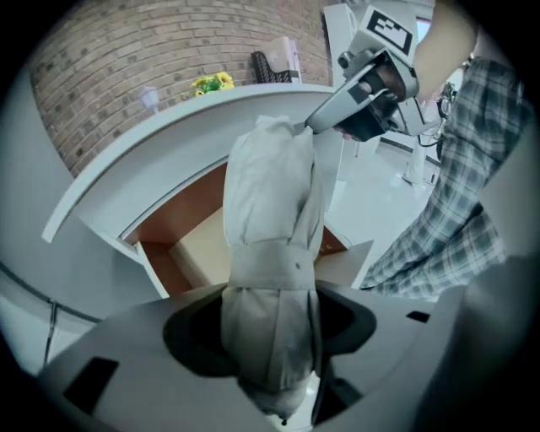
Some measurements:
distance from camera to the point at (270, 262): 8.5 centimeters
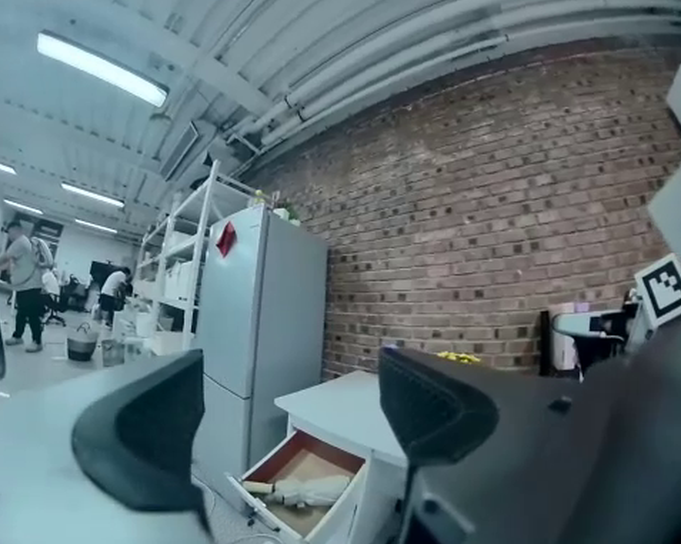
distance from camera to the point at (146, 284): 204.3 centimeters
